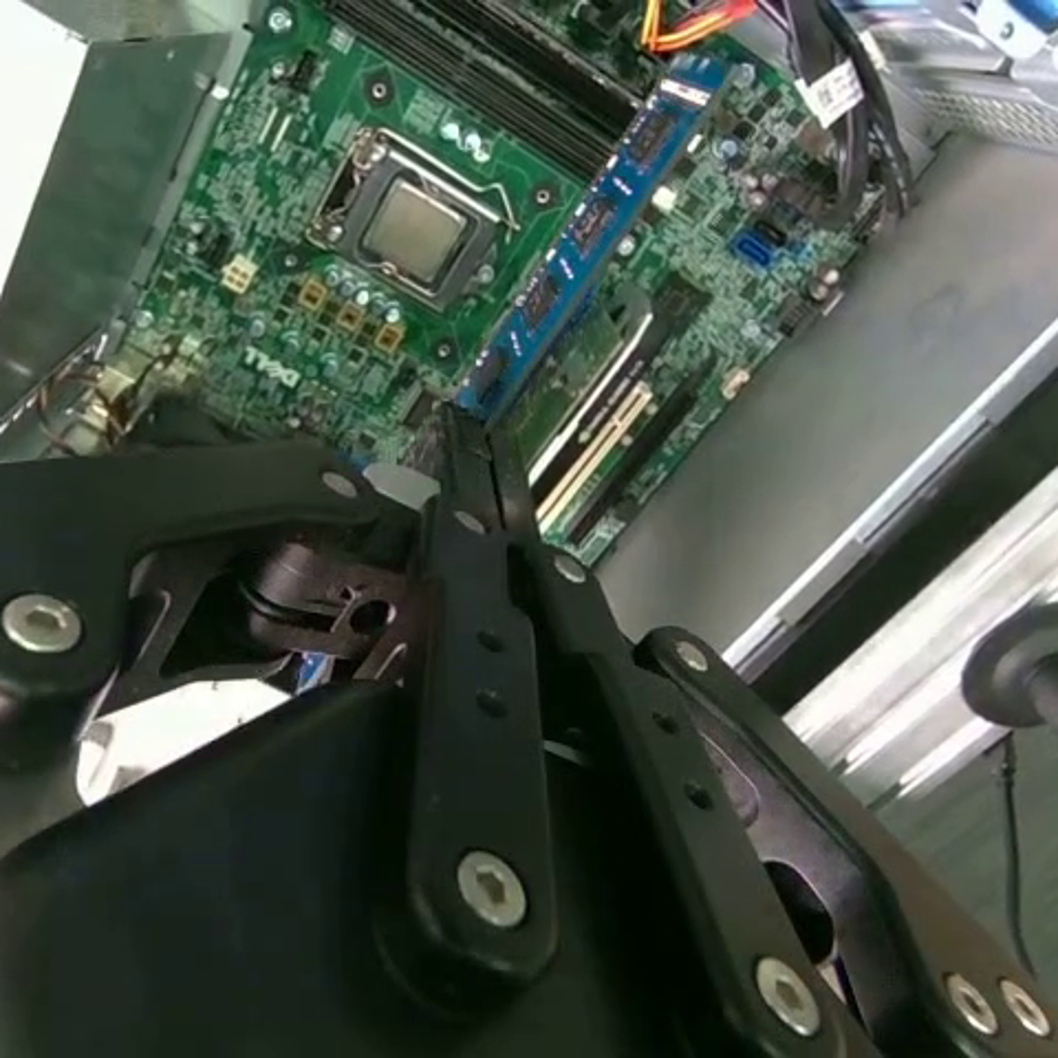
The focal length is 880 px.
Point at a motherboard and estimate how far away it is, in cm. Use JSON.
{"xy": [402, 159], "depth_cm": 33.9}
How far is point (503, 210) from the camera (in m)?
0.348
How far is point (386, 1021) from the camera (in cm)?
6.0
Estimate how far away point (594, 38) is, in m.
0.315
